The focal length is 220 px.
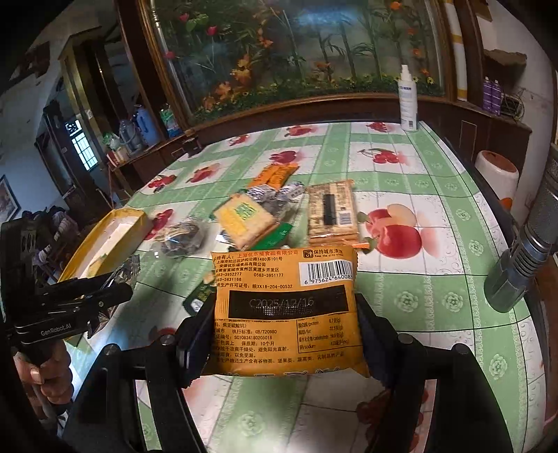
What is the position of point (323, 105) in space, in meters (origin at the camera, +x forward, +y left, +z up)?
(1.024, -0.214, 0.754)

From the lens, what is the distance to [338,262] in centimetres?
11.3

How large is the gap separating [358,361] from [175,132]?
175.8 cm

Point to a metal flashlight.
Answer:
(523, 258)

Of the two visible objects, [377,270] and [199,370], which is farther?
[377,270]

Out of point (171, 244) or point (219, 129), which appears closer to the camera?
point (171, 244)

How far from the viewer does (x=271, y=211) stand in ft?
0.837

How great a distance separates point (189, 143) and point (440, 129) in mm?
1297

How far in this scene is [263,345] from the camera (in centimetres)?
8.8

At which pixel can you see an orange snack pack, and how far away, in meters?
(286,307), 0.098 meters

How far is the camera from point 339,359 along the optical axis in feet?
0.270

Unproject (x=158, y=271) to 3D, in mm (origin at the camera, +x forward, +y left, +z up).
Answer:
(266, 180, -46)

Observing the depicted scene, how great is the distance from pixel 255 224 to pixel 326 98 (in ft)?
3.670

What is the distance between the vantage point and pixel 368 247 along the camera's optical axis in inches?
7.88

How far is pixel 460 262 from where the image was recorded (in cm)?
16.6

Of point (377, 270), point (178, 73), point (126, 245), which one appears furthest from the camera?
point (178, 73)

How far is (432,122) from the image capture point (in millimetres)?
873

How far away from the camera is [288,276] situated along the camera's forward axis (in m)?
0.109

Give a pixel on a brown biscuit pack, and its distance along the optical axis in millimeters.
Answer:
(331,213), 234 millimeters

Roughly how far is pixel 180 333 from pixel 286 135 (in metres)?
0.559
